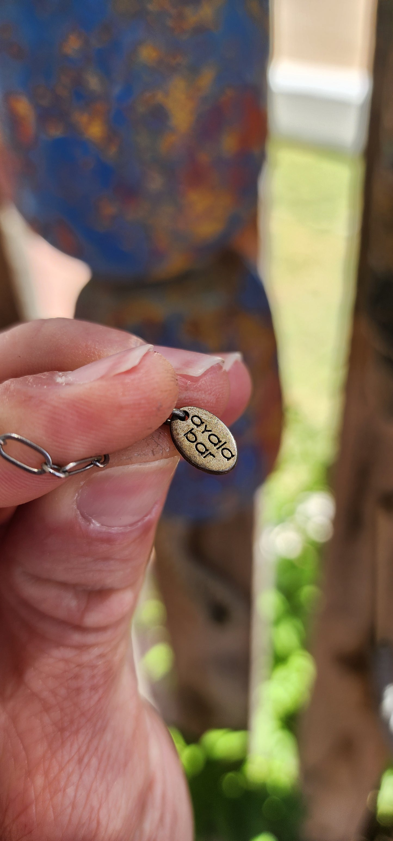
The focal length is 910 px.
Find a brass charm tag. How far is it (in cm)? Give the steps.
Pixel: (204, 440)
Edges: (173, 411), (232, 468)
Span in pixels = sqrt((232 - 173)^2 + (468 - 411)^2) = 82 px
Actual span ≈ 1.1 cm
Depth = focal length * actual span / span in pixels = 910 * 1.1 / 82 = 12.2 cm
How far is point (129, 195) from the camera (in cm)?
13.6
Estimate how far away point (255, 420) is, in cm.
17.1
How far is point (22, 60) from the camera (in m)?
0.127
